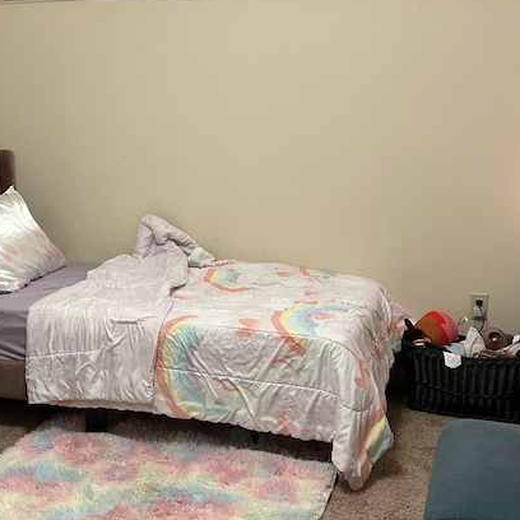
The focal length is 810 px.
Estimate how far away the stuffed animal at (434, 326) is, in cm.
353.3
